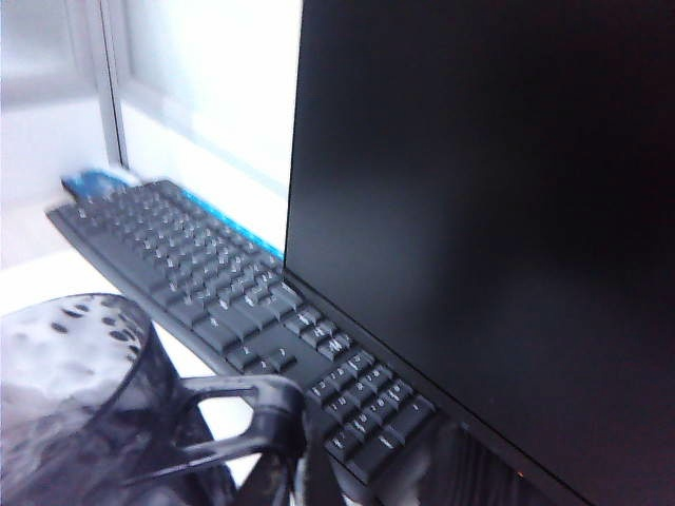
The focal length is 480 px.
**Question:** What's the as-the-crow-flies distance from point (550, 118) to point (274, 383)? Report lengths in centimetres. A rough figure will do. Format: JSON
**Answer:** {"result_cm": 14}

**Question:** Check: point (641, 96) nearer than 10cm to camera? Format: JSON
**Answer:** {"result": false}

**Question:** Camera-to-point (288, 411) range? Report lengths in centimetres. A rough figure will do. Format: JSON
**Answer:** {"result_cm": 10}

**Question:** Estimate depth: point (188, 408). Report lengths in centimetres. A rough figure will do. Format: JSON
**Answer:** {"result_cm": 11}

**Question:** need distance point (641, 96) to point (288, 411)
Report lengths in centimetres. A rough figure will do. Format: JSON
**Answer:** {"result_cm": 15}

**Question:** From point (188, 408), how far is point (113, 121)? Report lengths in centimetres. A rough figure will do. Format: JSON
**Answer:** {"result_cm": 66}

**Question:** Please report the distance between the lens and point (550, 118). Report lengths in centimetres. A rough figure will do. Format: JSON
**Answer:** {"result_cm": 18}

